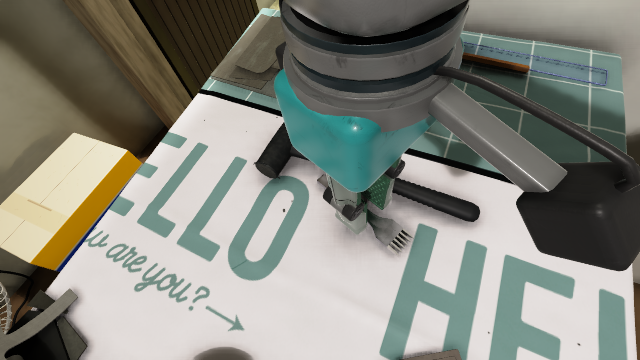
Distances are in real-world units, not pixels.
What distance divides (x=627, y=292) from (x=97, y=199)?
89.7 cm

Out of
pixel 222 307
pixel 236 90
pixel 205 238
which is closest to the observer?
pixel 222 307

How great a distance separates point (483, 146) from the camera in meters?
0.097

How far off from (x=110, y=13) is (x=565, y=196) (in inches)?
37.29

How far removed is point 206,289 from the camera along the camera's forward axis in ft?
0.773

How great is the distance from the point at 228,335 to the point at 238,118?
0.721 ft

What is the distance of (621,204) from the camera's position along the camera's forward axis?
7.7cm

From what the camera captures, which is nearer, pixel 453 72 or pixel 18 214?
pixel 453 72

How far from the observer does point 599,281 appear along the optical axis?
0.687ft

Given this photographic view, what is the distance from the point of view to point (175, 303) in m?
0.233

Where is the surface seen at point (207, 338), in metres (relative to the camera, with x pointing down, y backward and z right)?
(0.118, -0.218, -0.084)

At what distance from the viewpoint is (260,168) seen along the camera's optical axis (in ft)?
0.894

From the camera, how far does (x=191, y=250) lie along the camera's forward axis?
25.5 cm

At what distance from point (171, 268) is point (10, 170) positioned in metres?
0.832

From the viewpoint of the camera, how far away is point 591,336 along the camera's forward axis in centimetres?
19.3

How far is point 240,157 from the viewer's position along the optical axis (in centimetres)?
30.3

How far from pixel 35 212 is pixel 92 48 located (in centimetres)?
47.3

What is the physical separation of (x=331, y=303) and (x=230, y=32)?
1.204 metres

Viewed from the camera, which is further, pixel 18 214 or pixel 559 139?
pixel 18 214

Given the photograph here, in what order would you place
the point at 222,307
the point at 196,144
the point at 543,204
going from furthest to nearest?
1. the point at 196,144
2. the point at 222,307
3. the point at 543,204

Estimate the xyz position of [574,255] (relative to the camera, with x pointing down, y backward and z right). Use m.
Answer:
(0.023, -0.089, 0.077)

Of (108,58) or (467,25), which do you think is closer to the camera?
(467,25)

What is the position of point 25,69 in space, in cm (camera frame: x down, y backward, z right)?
(-26.9, -71.1, -71.6)
